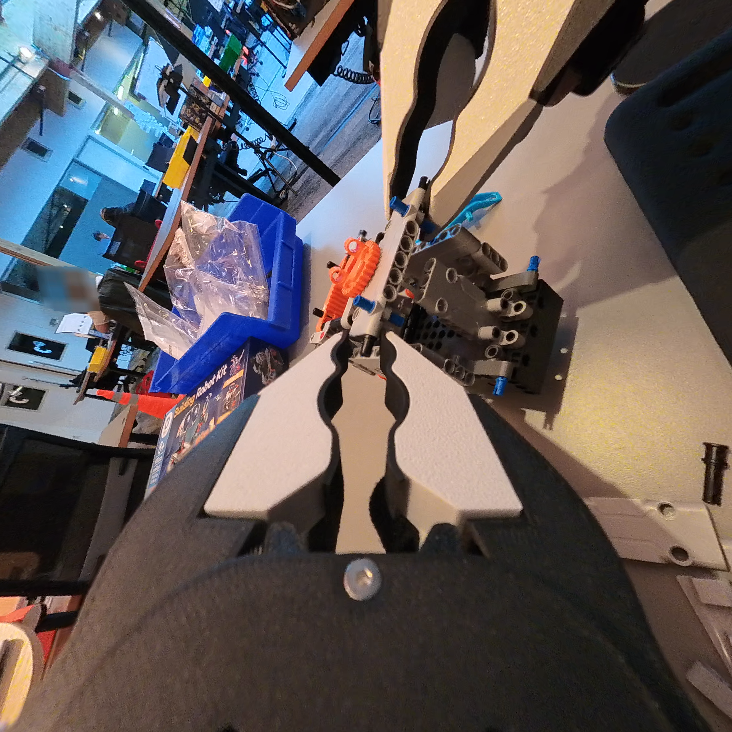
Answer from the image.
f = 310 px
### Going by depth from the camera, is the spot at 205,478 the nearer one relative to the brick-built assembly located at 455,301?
Yep

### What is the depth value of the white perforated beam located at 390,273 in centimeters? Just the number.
13.4

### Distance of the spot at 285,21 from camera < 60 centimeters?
Nope

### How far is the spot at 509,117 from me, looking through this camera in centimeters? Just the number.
10.7

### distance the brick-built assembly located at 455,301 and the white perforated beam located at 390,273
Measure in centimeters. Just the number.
3.8

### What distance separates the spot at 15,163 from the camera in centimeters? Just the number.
493.2

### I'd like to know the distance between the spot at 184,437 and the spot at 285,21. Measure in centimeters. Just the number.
169.6

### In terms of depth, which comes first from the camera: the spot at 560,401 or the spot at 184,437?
spot at 560,401

